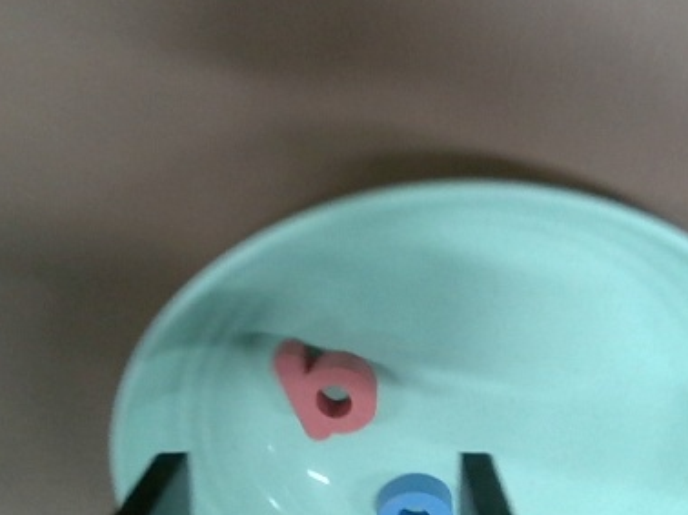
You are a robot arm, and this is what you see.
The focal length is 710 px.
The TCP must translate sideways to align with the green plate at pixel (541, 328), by 5.9 centimeters to the right.
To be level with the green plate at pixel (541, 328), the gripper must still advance 3.6 centimeters.
